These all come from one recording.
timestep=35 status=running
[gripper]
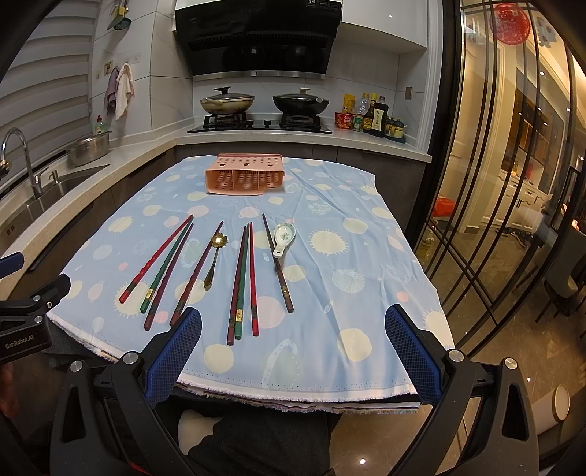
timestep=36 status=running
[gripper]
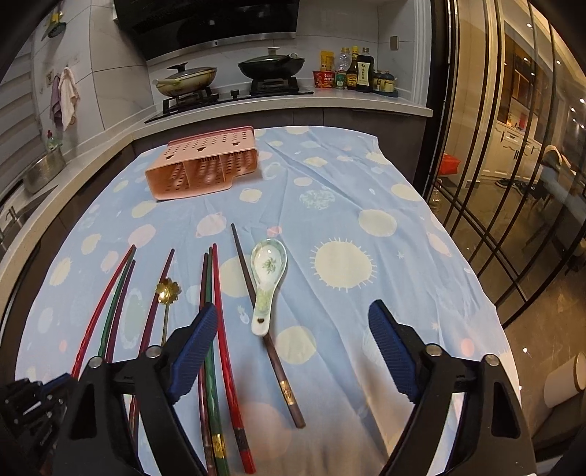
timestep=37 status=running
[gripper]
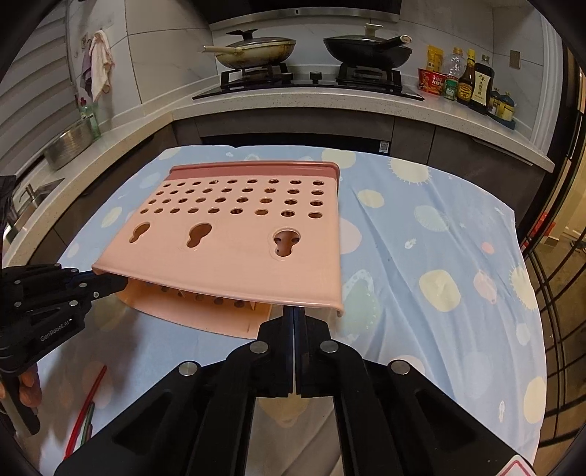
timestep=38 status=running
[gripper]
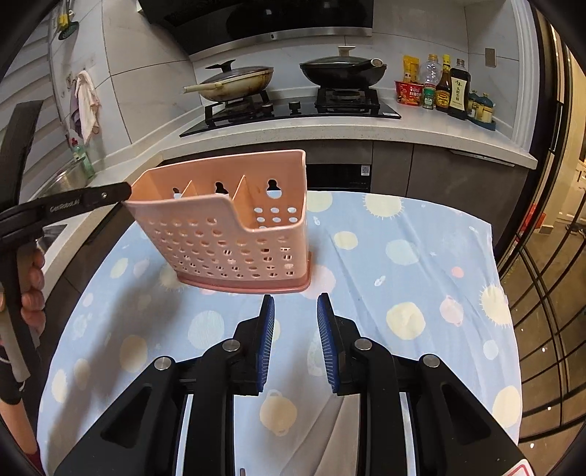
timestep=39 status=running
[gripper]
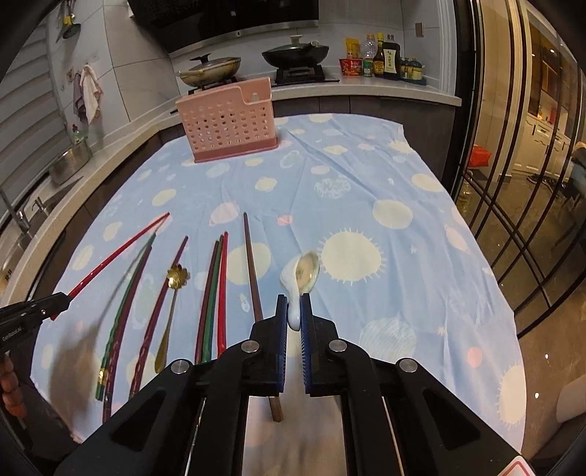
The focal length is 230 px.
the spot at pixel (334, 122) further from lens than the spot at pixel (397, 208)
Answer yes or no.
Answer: Yes.
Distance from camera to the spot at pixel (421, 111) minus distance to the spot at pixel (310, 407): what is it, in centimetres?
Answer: The spot at pixel (421, 111) sits 58.9 centimetres further back.
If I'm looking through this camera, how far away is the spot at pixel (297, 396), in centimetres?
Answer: That's 14.2 centimetres.
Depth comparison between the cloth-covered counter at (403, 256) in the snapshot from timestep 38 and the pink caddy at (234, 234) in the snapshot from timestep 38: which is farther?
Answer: The cloth-covered counter is further away.
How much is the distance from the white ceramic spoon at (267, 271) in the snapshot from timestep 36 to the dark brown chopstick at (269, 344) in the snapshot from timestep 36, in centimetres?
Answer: Looks like 8.0 centimetres.
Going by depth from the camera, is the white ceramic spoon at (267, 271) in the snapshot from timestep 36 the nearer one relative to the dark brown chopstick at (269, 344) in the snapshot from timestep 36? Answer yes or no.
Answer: No.
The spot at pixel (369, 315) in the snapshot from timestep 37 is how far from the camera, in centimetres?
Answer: It's about 16.7 centimetres away.
